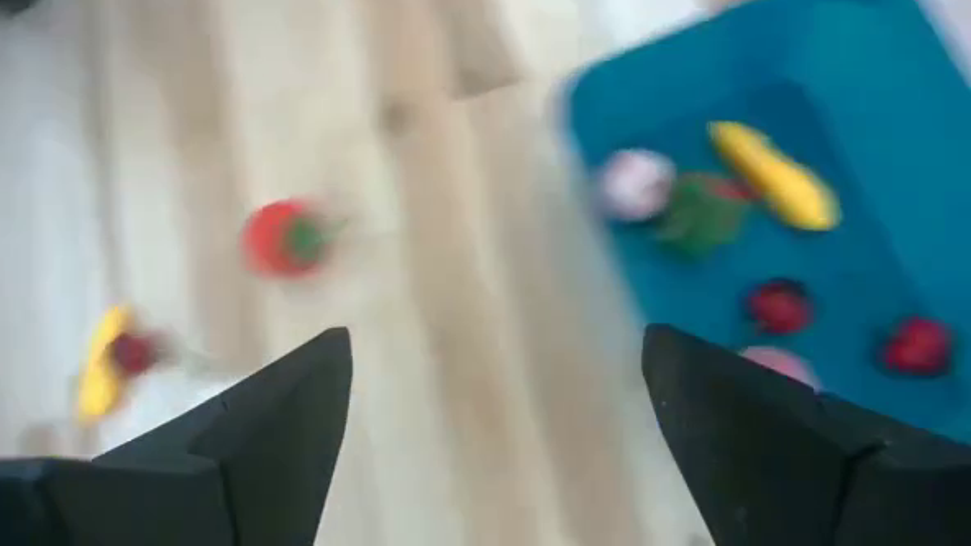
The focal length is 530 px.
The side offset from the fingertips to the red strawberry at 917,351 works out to 0.171 m to the right.
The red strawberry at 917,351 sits 0.203 m from the camera.
